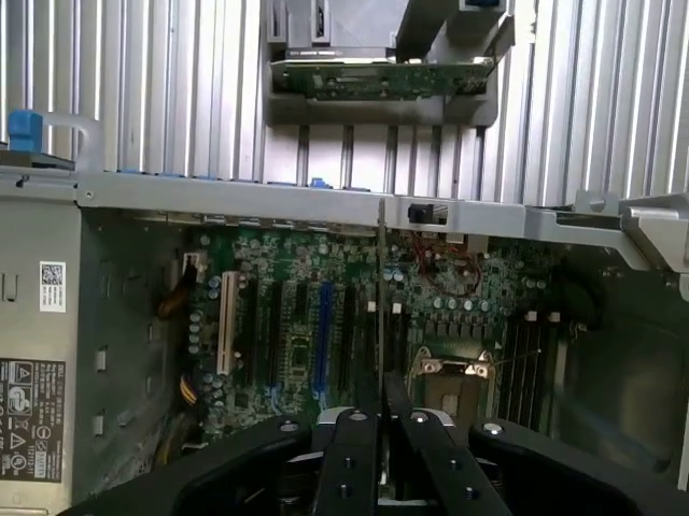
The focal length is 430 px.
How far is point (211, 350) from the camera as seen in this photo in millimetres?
364

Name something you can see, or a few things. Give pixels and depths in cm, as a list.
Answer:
- ram [396, 342]: 36.4 cm
- processor socket [452, 368]: 36.9 cm

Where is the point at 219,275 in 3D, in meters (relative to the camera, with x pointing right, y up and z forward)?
(-0.106, -0.011, 0.361)

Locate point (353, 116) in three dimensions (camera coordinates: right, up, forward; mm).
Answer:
(9, 129, 371)

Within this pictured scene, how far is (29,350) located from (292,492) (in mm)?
188

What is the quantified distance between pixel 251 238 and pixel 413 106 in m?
0.182

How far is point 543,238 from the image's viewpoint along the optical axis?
0.754ft

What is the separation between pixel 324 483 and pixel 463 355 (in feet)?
1.030

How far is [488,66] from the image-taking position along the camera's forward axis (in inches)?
11.48

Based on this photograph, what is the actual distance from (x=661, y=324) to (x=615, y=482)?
0.234m

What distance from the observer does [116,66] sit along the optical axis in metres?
0.362

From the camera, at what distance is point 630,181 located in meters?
0.388

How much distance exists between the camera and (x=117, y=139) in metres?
0.367

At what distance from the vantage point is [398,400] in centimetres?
12.3

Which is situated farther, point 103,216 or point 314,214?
point 103,216

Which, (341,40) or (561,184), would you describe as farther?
(561,184)

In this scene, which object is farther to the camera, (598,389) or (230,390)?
(230,390)

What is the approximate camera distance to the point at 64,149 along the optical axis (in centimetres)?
36.5
